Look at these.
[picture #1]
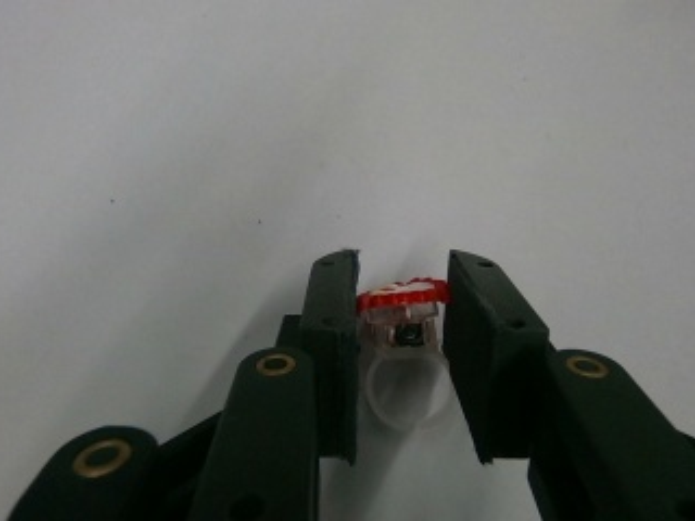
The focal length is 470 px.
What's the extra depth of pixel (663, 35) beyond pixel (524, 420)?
3.5 inches.

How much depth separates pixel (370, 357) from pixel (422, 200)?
1.5 inches.

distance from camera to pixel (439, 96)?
5.8 inches.

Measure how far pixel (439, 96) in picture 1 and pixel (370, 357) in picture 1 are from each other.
3.6 inches.

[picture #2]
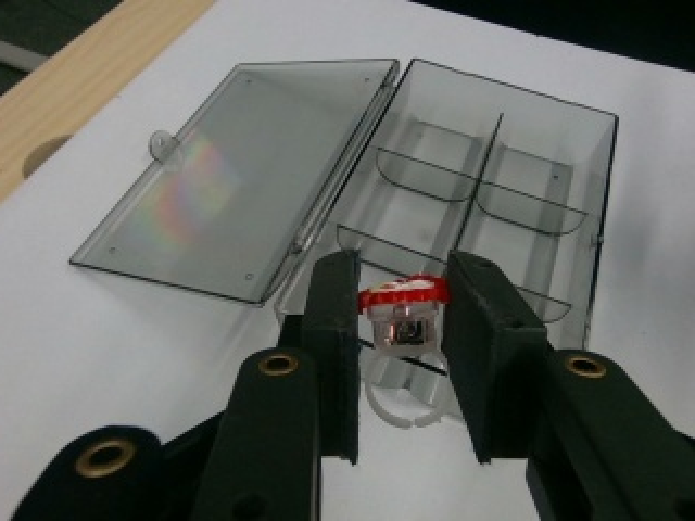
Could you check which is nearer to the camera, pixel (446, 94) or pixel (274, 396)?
Pixel (274, 396).

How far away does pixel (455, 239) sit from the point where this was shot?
10.4 inches.

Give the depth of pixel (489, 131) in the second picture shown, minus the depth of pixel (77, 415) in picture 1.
7.3 inches.

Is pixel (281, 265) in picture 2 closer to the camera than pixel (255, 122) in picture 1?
No.

